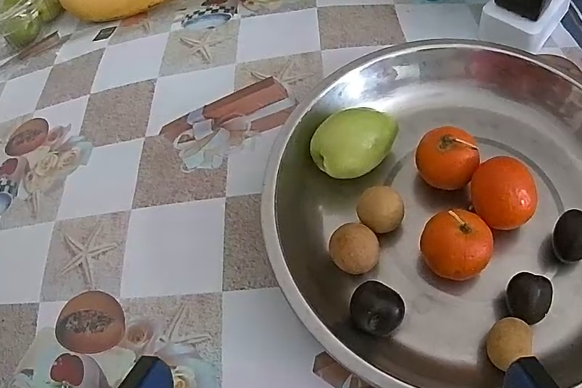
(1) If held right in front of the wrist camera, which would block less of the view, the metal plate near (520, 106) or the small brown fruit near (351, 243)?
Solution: The small brown fruit
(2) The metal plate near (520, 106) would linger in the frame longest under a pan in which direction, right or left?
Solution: Right
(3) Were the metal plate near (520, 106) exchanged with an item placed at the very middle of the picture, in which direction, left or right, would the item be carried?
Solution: Right
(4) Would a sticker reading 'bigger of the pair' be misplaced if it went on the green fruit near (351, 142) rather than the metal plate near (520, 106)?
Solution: Yes
